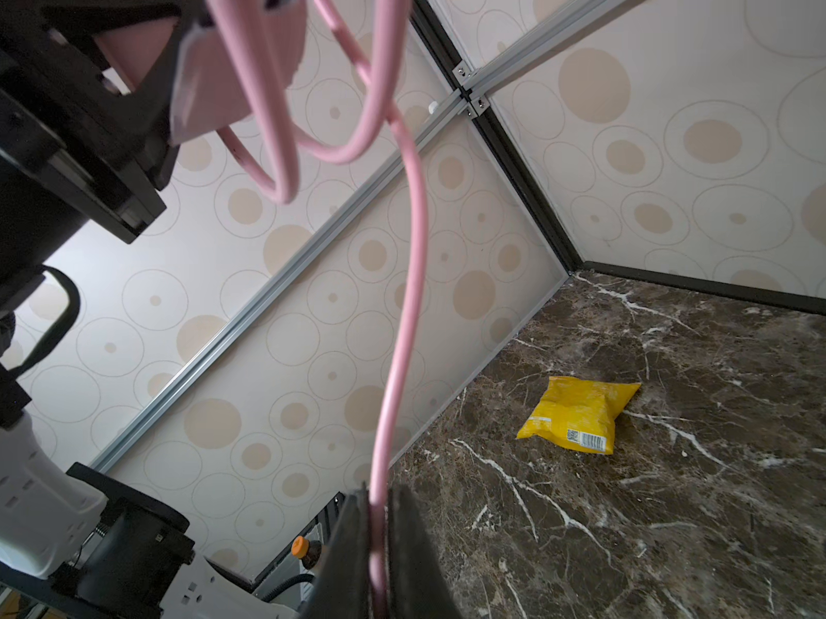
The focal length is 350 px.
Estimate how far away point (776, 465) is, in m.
0.348
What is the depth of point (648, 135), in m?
0.471
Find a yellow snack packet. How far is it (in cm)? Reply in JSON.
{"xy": [574, 416], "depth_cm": 46.7}
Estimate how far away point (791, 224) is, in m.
0.409
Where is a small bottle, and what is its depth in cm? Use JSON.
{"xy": [305, 549], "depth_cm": 61.0}
